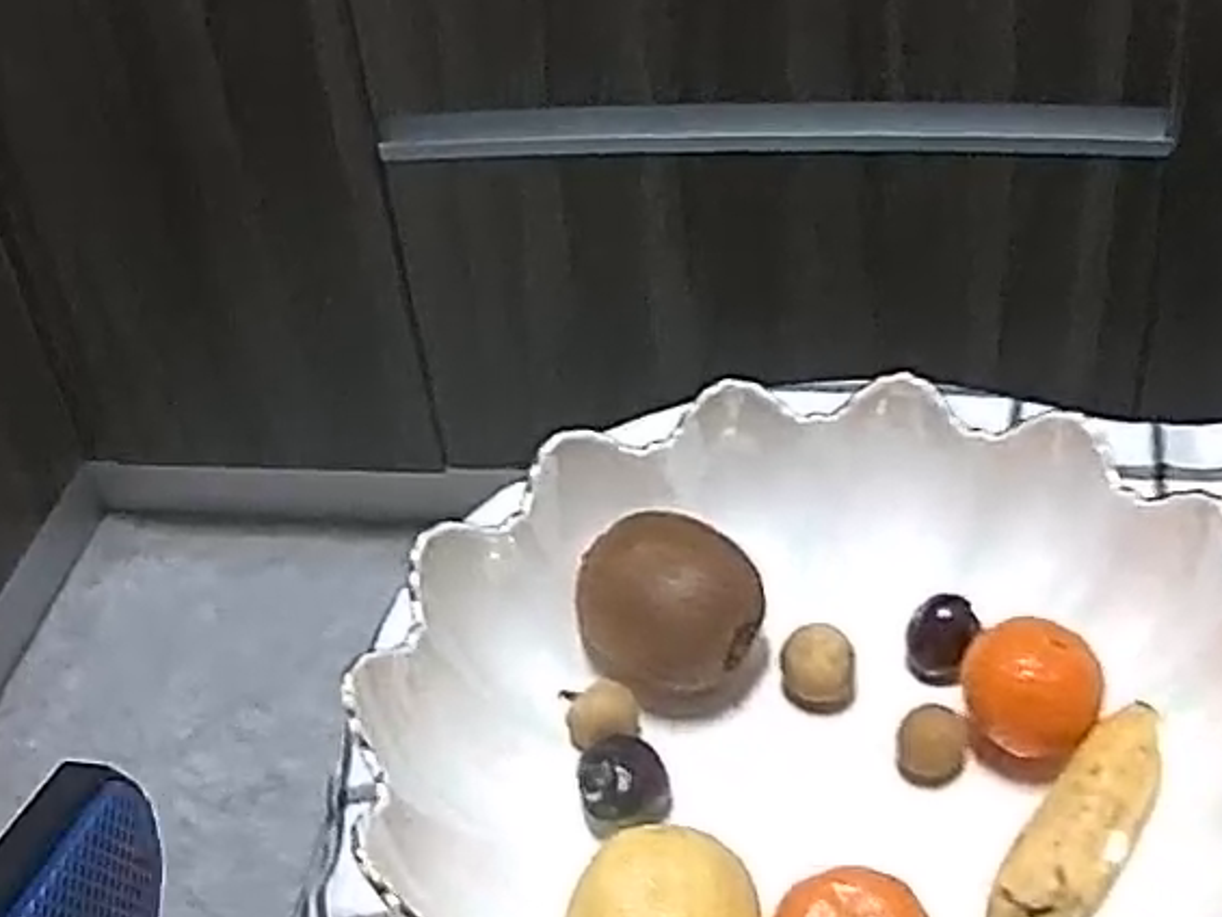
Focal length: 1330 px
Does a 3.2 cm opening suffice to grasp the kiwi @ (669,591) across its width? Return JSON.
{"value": false}
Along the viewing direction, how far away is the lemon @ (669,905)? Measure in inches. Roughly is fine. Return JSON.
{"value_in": 13}
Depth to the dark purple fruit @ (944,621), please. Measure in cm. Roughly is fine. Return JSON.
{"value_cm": 44}
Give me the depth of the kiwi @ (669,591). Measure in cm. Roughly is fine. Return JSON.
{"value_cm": 43}
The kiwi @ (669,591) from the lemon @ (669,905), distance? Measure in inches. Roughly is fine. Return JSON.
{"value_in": 5}
